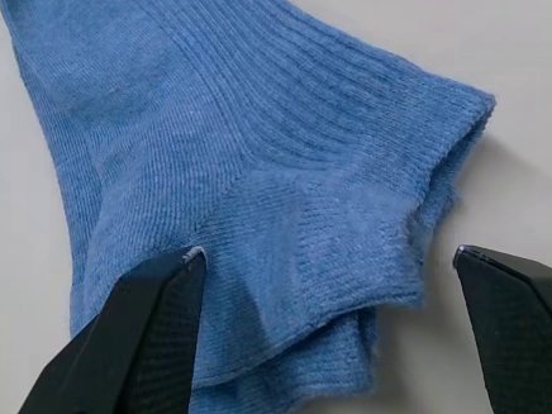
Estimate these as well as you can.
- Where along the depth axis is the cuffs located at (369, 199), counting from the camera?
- 10.5 centimetres
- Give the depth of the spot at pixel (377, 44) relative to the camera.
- 12.5 centimetres
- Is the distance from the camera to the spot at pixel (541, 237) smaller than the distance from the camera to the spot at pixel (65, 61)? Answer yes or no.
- Yes
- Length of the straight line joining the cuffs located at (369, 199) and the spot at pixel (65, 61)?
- 11.5 centimetres
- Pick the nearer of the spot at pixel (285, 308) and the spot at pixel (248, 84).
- The spot at pixel (285, 308)
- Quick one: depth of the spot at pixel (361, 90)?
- 12.1 centimetres
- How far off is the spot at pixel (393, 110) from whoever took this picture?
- 11.6 centimetres
